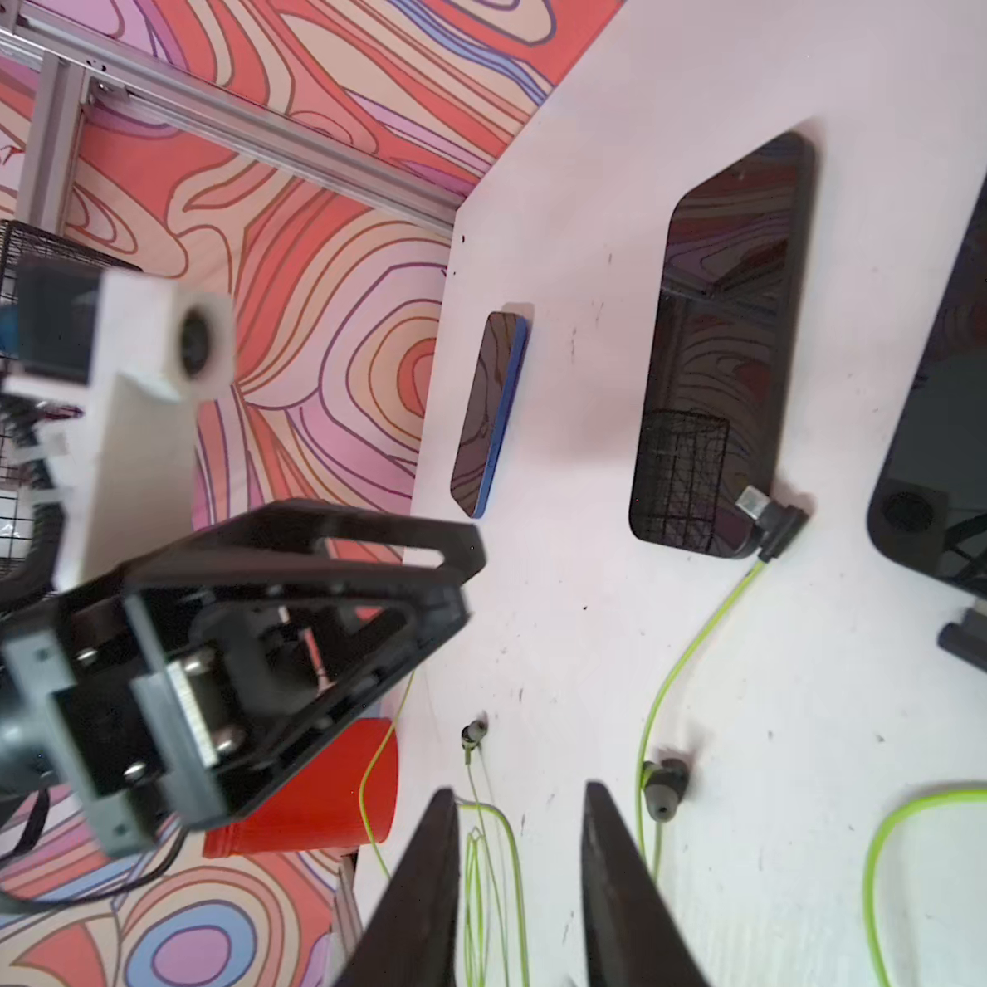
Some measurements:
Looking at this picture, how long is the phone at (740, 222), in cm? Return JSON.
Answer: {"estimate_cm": 15.3}
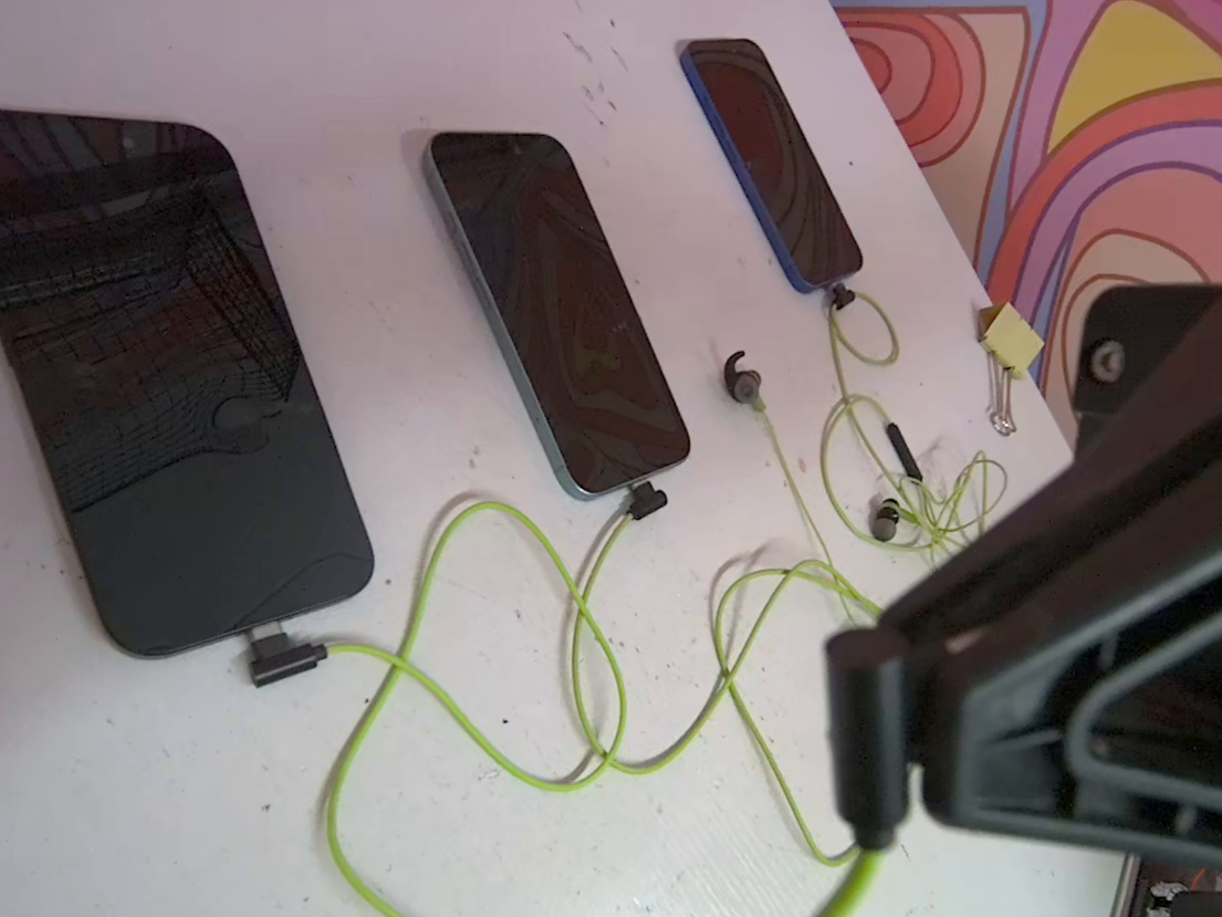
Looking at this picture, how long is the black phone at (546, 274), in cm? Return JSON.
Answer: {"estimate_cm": 14.8}
